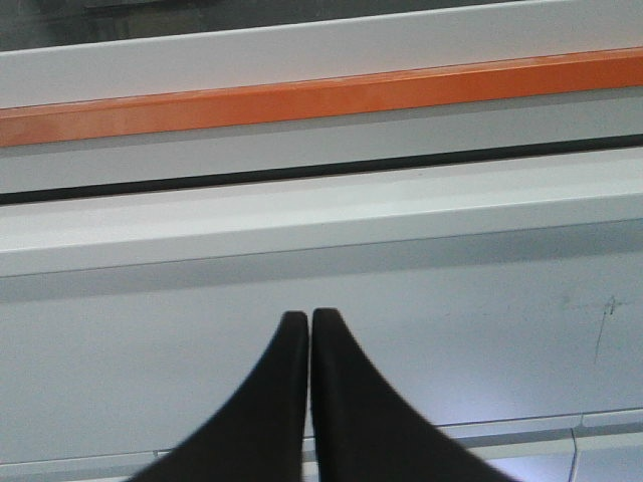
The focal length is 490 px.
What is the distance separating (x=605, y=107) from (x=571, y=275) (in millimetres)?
120

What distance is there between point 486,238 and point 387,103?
0.114 metres

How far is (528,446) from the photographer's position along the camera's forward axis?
0.430 meters

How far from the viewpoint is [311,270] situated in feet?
1.152

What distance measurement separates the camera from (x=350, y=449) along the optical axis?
65mm

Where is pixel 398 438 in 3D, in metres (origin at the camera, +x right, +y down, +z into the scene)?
(0.012, 0.029, 0.068)

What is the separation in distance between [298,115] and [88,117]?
0.141 m

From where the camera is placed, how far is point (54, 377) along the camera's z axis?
0.392 m

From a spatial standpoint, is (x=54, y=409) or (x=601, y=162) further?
(x=54, y=409)

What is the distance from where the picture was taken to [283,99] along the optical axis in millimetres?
329

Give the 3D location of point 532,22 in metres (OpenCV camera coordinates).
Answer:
(0.147, -0.130, 0.329)

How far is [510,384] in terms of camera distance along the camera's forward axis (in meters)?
0.402

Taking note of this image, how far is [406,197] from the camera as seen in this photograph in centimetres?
33.7

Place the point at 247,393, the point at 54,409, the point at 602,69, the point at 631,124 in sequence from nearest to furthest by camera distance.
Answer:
the point at 247,393 < the point at 602,69 < the point at 631,124 < the point at 54,409

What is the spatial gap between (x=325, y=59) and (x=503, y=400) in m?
0.304

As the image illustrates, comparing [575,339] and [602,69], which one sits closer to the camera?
[602,69]

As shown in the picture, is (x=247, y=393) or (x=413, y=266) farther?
(x=413, y=266)

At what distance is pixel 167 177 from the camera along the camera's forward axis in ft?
1.233

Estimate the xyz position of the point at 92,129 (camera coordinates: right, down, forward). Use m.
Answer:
(-0.147, -0.062, 0.341)

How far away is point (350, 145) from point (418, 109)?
0.054 m

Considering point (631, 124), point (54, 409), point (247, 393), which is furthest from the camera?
point (54, 409)

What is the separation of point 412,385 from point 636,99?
0.866 feet

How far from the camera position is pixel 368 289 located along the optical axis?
0.359 m
